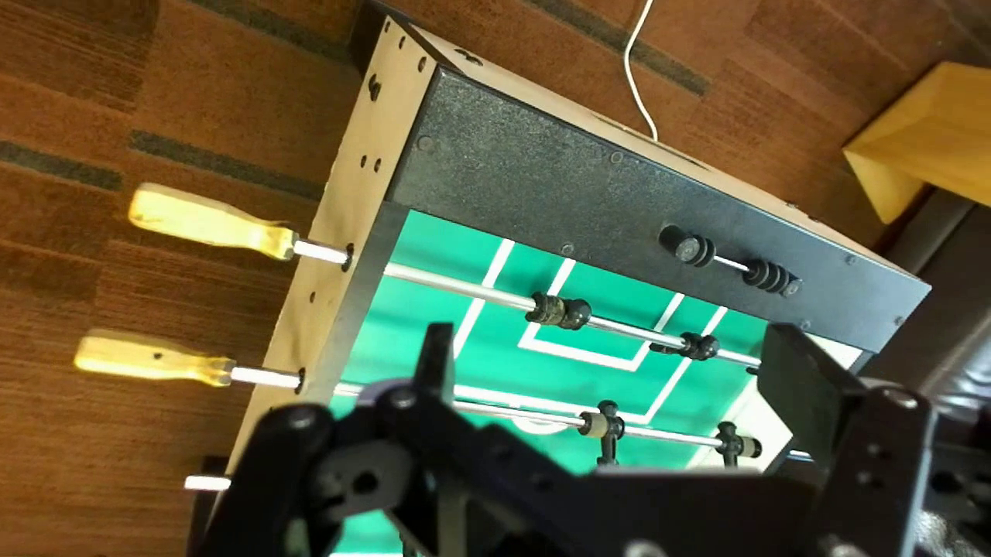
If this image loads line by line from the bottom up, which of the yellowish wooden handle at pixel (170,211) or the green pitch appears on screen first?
The green pitch.
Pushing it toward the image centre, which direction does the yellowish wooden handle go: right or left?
Right.
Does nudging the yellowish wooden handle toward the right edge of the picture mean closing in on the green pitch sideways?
Yes.
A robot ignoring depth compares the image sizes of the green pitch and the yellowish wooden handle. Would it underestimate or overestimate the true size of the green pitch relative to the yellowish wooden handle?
Underestimate.
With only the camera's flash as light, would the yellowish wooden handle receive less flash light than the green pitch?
No.
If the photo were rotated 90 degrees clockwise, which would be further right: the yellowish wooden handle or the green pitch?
The yellowish wooden handle.
